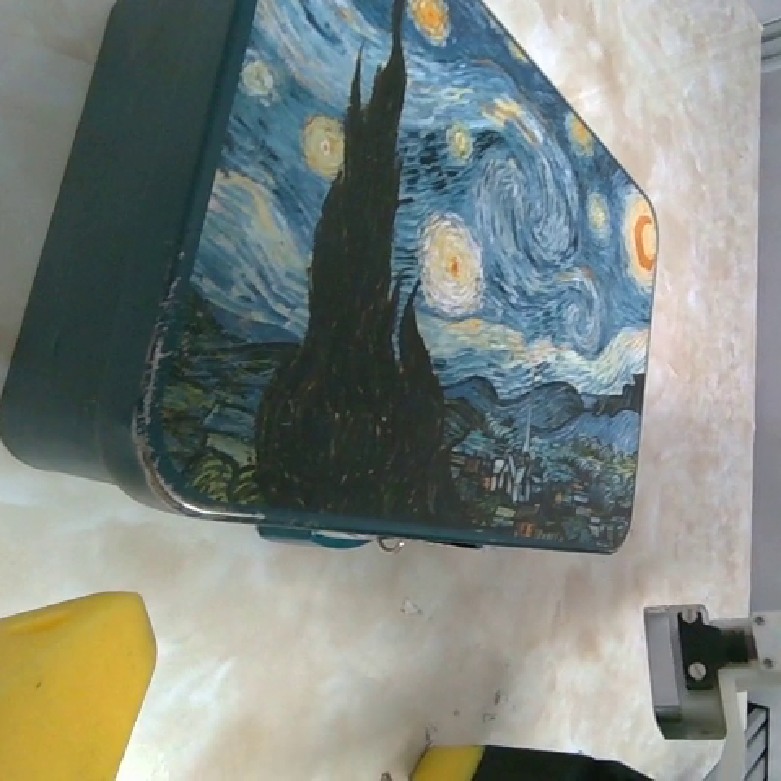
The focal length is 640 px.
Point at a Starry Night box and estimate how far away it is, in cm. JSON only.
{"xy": [340, 301], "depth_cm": 12.0}
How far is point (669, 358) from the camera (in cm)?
45.4
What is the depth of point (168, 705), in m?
0.170
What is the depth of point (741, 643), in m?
0.218
